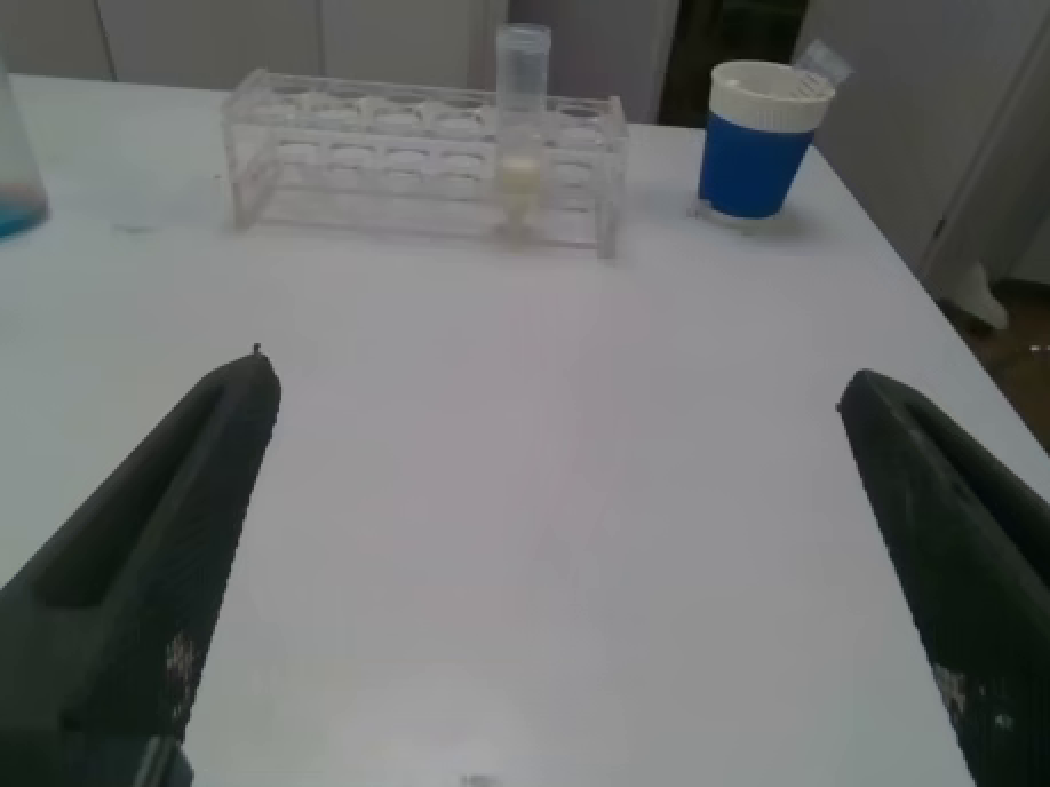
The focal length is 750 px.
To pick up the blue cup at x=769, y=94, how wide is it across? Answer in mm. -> Approx. 63 millimeters
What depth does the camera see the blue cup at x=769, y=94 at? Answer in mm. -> Approx. 487 millimeters
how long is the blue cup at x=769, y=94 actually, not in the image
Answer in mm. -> Approx. 101 millimeters
